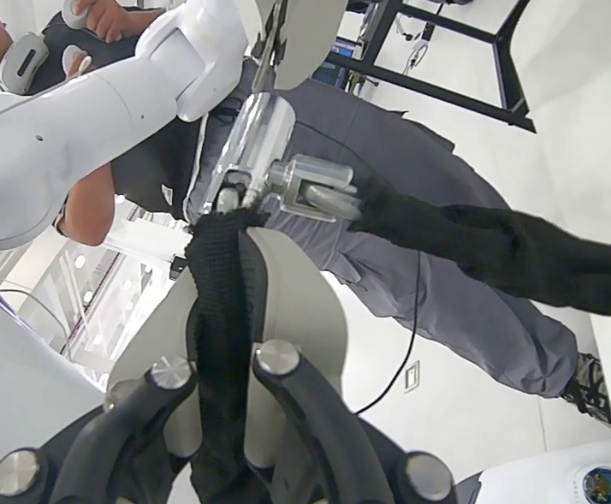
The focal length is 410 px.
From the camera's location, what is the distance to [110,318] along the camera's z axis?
4555mm

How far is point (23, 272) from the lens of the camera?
136.39 inches

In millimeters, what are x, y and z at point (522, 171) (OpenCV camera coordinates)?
(768, -281, 1555)

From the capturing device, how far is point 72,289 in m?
4.154

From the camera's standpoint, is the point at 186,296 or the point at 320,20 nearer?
the point at 186,296

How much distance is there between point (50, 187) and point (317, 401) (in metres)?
0.371

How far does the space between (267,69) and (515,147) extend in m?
1.744

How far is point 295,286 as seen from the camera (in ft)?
0.341

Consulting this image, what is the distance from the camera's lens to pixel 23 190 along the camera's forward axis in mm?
323

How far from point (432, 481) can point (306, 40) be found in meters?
0.148

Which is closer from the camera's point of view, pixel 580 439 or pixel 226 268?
pixel 226 268

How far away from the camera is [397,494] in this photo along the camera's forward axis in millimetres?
69

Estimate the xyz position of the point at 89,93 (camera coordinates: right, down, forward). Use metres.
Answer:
(-0.202, -0.149, 0.363)

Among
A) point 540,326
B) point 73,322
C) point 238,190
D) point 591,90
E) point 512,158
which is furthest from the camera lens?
point 73,322

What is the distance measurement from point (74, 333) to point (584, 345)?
4.714 metres

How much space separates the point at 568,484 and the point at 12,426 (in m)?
0.643

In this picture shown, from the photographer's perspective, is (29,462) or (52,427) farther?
(52,427)

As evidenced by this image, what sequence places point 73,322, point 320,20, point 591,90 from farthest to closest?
point 73,322 → point 591,90 → point 320,20

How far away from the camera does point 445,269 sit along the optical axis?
0.876m

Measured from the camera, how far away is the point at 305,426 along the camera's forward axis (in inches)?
2.90

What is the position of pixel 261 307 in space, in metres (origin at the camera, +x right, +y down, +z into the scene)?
(-0.011, 0.014, 0.102)

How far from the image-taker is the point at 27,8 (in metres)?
3.018
